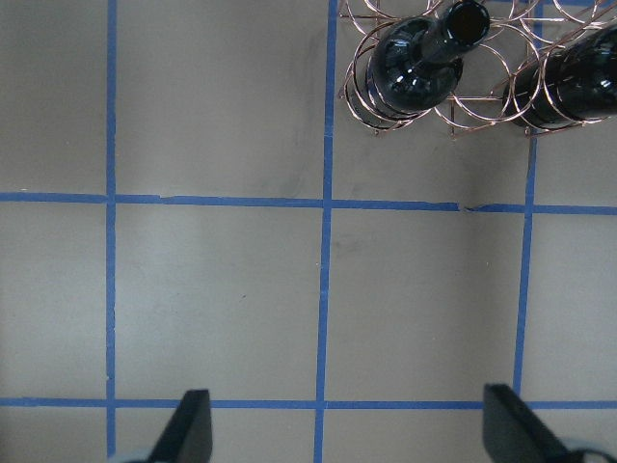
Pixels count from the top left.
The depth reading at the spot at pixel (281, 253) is 515 millimetres.
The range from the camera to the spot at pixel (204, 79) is 496 millimetres.
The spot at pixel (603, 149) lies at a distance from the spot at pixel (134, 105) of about 541 millimetres.
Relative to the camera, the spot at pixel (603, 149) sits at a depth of 521 millimetres.
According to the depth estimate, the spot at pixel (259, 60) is 497 millimetres from the camera.
